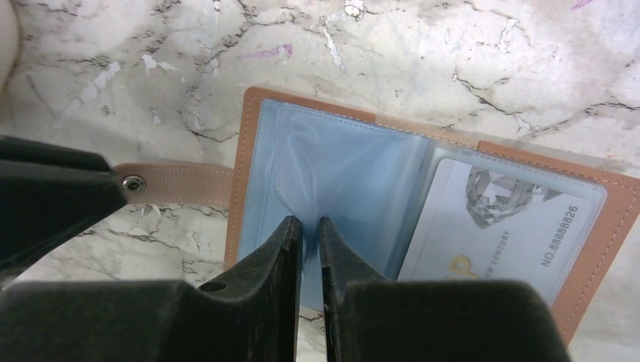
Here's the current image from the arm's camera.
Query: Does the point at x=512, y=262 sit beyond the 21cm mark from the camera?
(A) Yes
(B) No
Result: B
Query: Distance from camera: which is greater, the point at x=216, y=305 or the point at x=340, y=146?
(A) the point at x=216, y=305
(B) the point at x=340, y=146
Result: B
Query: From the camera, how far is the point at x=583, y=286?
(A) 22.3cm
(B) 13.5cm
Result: B
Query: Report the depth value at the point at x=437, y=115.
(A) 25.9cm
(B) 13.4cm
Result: B
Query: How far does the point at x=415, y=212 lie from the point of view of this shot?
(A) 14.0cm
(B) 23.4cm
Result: A
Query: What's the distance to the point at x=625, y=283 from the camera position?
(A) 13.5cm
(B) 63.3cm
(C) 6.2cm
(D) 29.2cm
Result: A
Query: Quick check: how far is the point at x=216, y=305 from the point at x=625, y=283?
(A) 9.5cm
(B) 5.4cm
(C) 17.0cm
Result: C
